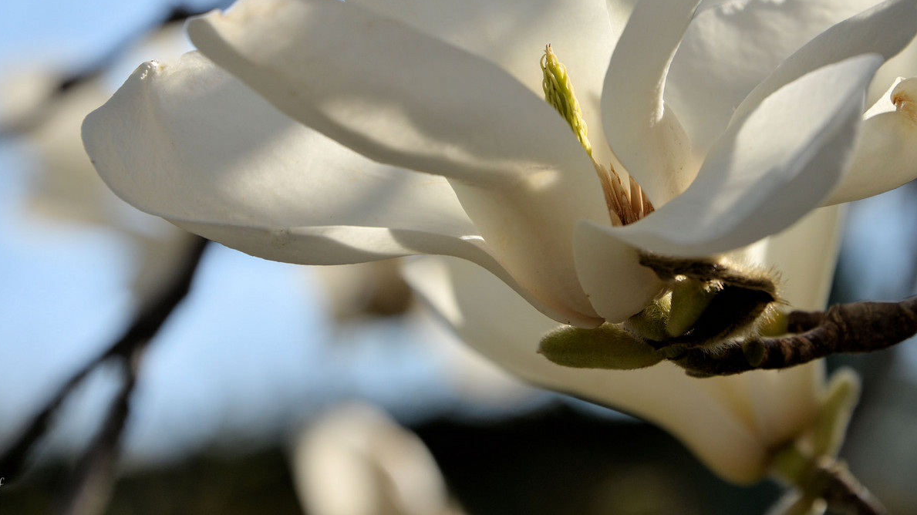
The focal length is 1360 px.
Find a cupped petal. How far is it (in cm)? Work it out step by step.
Pixel: (268, 176)
Edge pixels: (92, 112), (575, 314)
Size in pixels = sqrt((575 - 92)^2 + (314 - 112)^2) = 524 px
Actual size ≈ 7.7 cm
Distance = focal length * actual size / size in pixels = 1360 * 7.7 / 524 = 20.0 cm
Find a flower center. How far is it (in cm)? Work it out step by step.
Pixel: (571, 114)
Edge pixels: (541, 55), (635, 220)
Size in pixels = sqrt((635 - 541)^2 + (220 - 55)^2) = 190 px
Actual size ≈ 2.9 cm
Distance = focal length * actual size / size in pixels = 1360 * 2.9 / 190 = 20.8 cm
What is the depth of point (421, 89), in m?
0.167
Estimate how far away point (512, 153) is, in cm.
17.9
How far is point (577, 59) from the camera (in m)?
0.215
